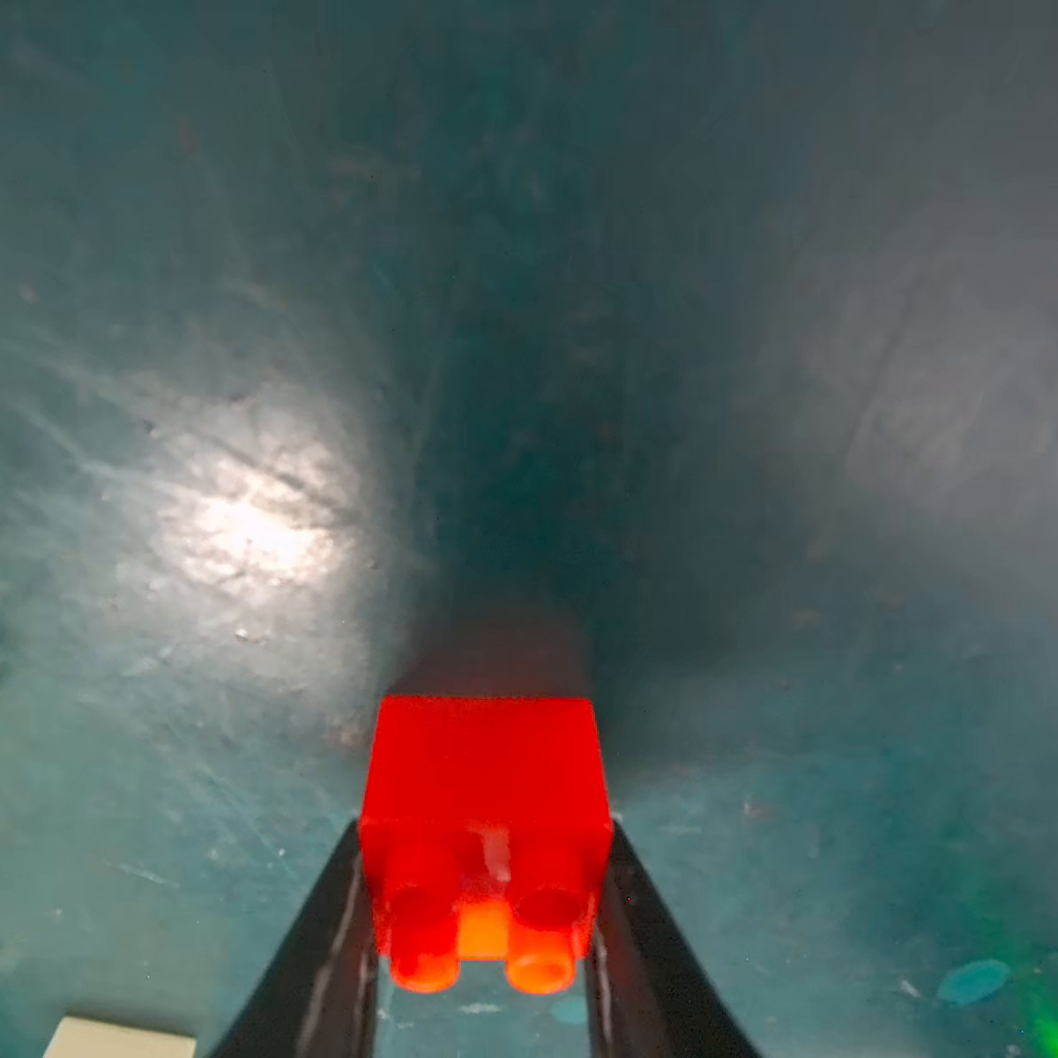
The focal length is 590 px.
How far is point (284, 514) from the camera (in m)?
0.077
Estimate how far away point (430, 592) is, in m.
0.083
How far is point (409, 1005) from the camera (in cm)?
14.0
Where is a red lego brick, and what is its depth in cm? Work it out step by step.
Location: (486, 821)
Endpoints: (360, 842), (609, 846)
Apparent size = √((609 - 360)² + (846 - 842)²) = 249 px
Real size ≈ 3.1 cm
Depth = focal length · real size / apparent size = 590 · 3.1 / 249 = 7.3 cm
